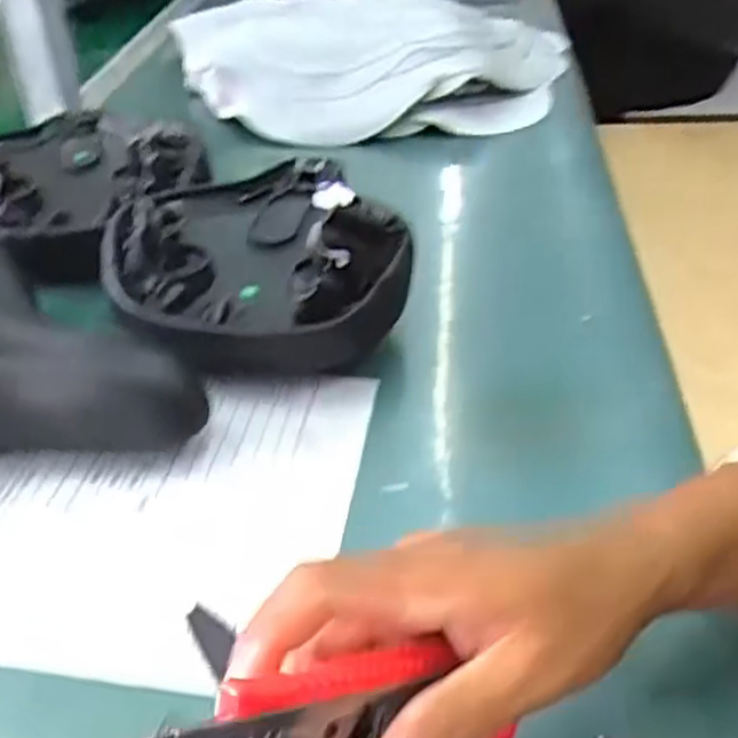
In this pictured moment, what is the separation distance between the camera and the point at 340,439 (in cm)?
48.5

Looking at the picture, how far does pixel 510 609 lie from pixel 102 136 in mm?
556

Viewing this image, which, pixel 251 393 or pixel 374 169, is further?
pixel 374 169

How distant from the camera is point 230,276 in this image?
0.499 meters

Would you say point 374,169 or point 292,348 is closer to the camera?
point 292,348

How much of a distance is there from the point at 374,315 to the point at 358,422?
0.066 metres

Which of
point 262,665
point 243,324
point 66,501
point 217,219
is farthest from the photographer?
point 217,219

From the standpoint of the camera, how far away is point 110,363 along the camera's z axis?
1.398 feet

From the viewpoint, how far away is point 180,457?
0.433 metres

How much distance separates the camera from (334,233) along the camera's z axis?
0.473 meters

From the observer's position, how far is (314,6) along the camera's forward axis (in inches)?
39.59

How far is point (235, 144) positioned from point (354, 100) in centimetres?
12.4

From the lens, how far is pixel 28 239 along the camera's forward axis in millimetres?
538

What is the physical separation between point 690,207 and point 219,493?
1.009m

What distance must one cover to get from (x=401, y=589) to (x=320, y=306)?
0.249 meters

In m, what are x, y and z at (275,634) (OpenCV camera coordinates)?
(-0.025, 0.071, 0.223)

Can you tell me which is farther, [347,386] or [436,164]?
[436,164]

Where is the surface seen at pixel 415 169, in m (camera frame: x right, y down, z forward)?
(0.045, -0.192, 0.808)

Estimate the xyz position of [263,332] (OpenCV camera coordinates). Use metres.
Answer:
(-0.058, -0.020, 0.461)

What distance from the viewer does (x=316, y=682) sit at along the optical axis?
214 mm

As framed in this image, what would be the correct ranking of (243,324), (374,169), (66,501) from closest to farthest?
(66,501)
(243,324)
(374,169)

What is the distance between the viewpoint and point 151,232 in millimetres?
488

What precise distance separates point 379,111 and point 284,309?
1.435 feet
